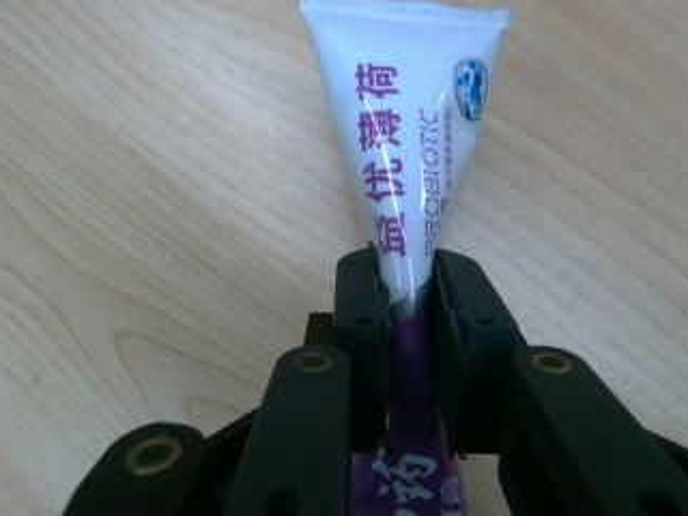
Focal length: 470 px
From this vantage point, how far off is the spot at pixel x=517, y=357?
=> About 7.0 cm.
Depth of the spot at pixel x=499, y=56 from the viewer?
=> About 14.0 cm.
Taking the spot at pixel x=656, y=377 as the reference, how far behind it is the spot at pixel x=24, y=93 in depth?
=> About 2.0 cm.
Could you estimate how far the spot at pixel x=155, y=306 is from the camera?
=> About 13.8 cm.
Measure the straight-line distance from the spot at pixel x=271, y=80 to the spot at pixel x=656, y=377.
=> About 14.2 cm.
